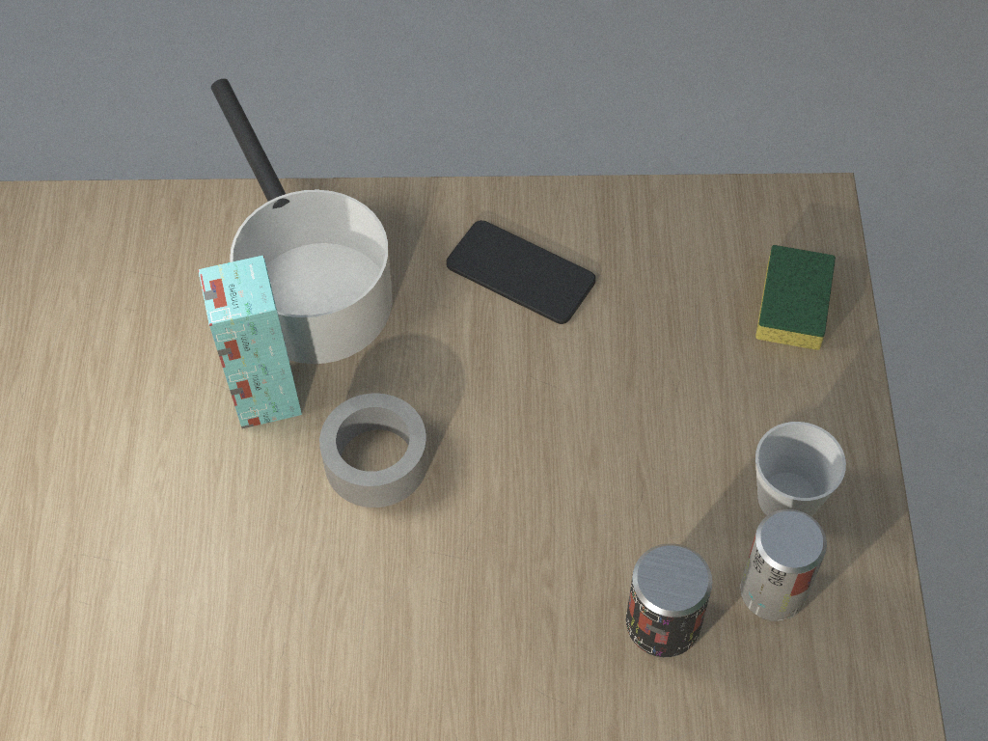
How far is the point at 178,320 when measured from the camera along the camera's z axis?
168.9 cm

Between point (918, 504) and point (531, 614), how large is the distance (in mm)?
989

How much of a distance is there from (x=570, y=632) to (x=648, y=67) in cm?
152.1

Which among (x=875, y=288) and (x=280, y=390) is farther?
(x=875, y=288)

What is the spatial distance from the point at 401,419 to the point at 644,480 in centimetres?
26.1

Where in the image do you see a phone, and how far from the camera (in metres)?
[521,271], 1.708 metres

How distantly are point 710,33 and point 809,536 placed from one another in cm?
160.1

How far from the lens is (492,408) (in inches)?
63.89

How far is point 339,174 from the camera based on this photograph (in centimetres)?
263.2

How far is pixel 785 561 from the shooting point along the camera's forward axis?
139.1 cm

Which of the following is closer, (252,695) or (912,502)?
(252,695)

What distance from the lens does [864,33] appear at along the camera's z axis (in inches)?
109.92

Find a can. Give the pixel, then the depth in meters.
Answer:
[668, 599], 1.385 meters

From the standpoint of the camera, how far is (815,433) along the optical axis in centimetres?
151.6

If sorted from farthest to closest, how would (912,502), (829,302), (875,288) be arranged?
(875,288)
(912,502)
(829,302)

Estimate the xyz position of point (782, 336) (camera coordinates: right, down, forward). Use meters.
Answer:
(0.316, -0.037, 1.647)

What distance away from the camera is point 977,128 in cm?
266.7

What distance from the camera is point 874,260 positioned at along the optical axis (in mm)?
2520

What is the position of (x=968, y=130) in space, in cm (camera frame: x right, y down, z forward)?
(83.8, -42.4, 266.5)
